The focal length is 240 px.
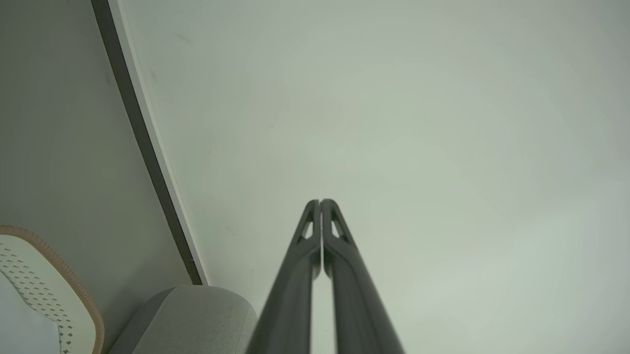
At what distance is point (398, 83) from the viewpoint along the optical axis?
1.847 ft

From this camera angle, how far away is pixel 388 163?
2.185 ft

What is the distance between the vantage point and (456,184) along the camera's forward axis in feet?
2.261

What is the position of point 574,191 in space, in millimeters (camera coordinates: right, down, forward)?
(768, 9, 676)

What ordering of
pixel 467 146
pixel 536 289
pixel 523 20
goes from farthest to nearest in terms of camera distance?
pixel 536 289 → pixel 467 146 → pixel 523 20

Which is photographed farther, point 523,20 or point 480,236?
point 480,236

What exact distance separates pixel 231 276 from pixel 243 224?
267 mm

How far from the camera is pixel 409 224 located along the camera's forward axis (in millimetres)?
769

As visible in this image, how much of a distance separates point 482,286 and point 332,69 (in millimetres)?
960

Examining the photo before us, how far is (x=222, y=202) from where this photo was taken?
0.747 m

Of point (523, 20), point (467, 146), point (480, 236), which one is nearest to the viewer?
point (523, 20)

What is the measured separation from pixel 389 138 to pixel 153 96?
2.010ft

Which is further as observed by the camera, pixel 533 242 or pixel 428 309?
pixel 428 309

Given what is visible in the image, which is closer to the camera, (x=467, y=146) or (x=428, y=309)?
(x=467, y=146)

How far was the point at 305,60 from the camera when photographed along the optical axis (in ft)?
1.782

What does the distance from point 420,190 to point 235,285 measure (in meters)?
0.769

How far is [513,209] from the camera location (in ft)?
2.368

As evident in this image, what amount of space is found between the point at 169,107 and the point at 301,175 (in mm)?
387

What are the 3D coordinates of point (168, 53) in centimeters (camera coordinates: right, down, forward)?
(-34.3, -31.3, 53.9)

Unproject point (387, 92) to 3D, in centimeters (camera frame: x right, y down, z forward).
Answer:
(17.2, -23.1, 57.4)

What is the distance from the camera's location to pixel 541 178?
0.662 m

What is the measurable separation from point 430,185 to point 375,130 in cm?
23.8

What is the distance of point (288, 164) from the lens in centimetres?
67.5
